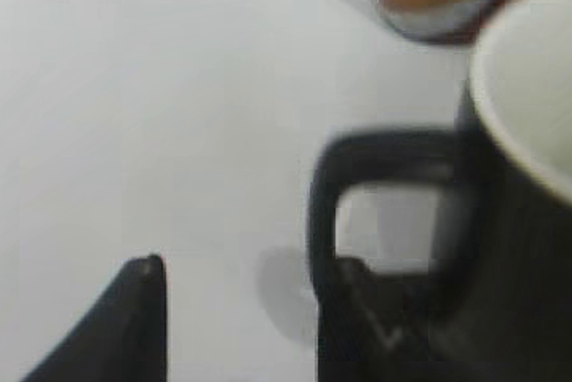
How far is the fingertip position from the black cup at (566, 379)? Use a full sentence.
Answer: The gap between the jaw tips and the black cup at (566, 379) is about 7.5cm.
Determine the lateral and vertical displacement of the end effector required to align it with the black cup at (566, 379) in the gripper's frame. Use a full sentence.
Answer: In the end effector's frame, pointing the fingers straight at the black cup at (566, 379) calls for a shift of 6.4cm to the right and 3.0cm down.
